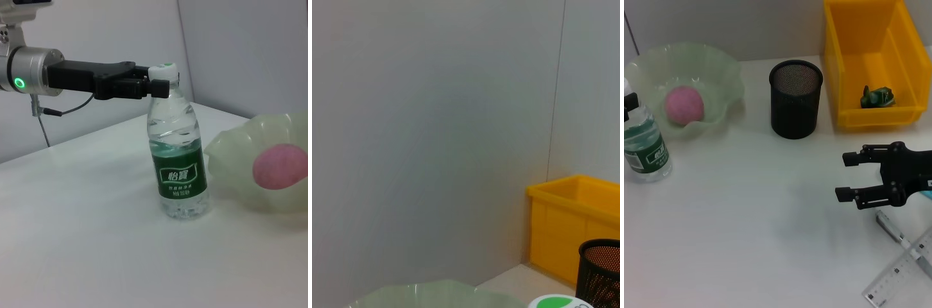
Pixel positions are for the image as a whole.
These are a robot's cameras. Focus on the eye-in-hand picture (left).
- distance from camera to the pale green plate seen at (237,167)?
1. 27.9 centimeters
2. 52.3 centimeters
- 2
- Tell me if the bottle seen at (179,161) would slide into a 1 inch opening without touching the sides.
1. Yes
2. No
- 2
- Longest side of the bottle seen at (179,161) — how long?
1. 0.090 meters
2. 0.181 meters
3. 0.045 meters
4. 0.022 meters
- 2
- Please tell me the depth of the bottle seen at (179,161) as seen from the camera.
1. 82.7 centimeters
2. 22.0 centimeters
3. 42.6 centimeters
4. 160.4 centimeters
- 3
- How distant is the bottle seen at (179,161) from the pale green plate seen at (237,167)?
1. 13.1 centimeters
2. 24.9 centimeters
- 1
